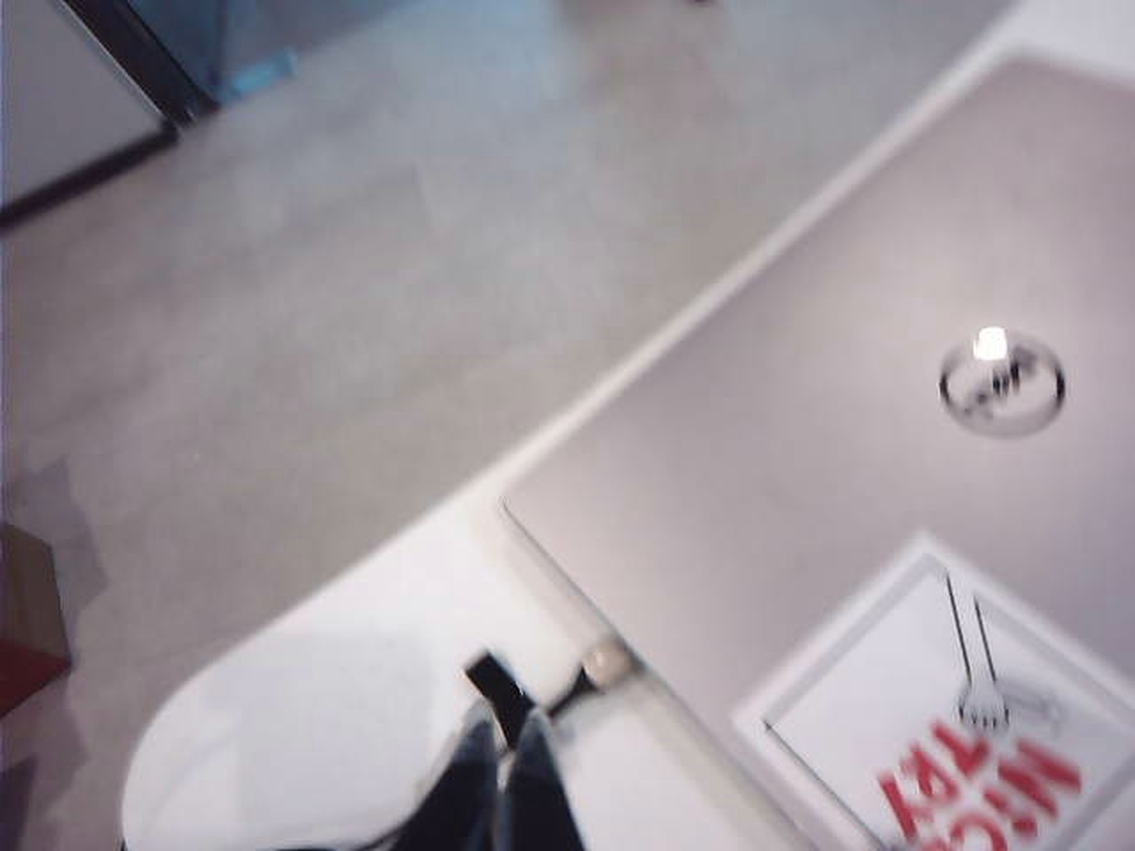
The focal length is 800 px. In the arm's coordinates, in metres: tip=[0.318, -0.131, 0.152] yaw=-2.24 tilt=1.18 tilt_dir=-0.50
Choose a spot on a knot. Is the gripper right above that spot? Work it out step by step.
Knot: at (497, 683)
Where the gripper would land: below the picture
Error right in the picture ≈ -0.100 m
Error up in the picture ≈ 0.079 m
Picture right, in the arm's axes = (cos(yaw), sin(yaw)) = (cos(-2.24), sin(-2.24)) = (-0.620, -0.784)
Picture up, in the arm's axes = (-sin(yaw), cos(yaw)) = (0.784, -0.620)
Move = error right * picture right + error up * picture up = -0.100 * (-0.620, -0.784) + 0.079 * (0.784, -0.620) = (0.124, 0.029) m
Target = tip + move = (0.318, -0.131) + (0.124, 0.029) = (0.442, -0.102) m
Length of the move = sqrt(0.124^2 + 0.029^2) = 0.127 m
Lined up (within 0.02 m)? 0.127 >= 0.02, so no
